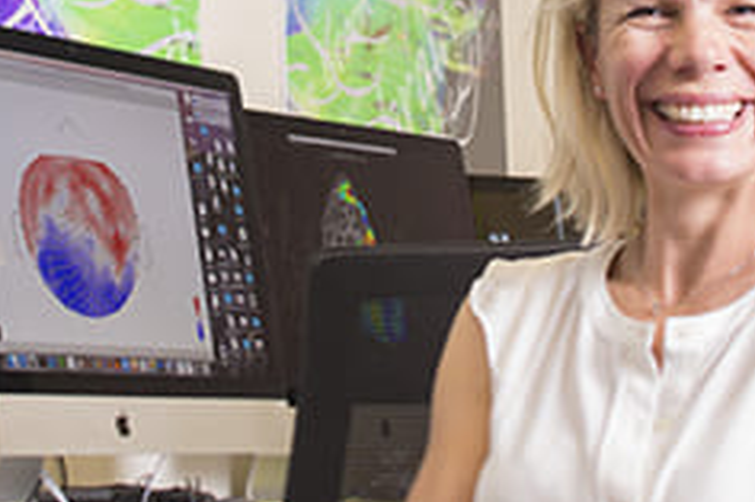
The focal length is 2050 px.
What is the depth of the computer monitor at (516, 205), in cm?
311.7
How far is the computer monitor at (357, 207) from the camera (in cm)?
271.7
